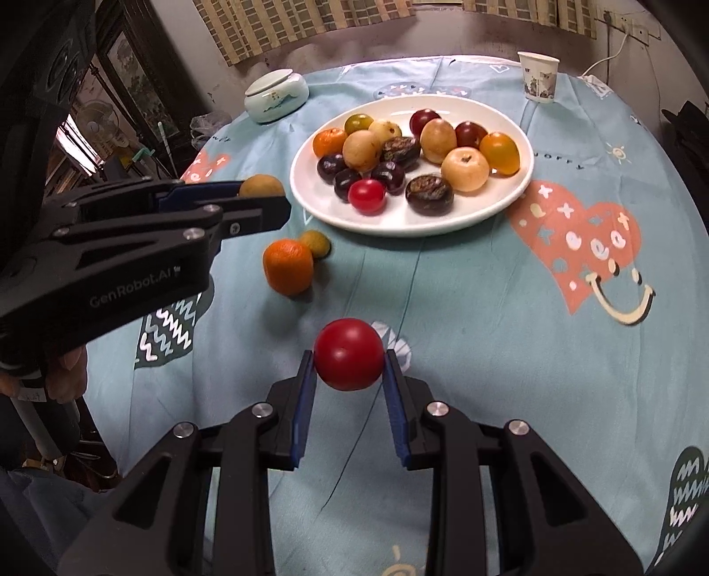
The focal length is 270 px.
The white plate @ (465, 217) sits 17 cm from the camera.
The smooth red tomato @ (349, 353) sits 11 cm from the camera.
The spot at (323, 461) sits 16 cm from the camera.
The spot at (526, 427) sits 6 cm from the camera.
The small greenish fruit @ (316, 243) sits 23 cm from the camera.
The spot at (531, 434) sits 6 cm from the camera.
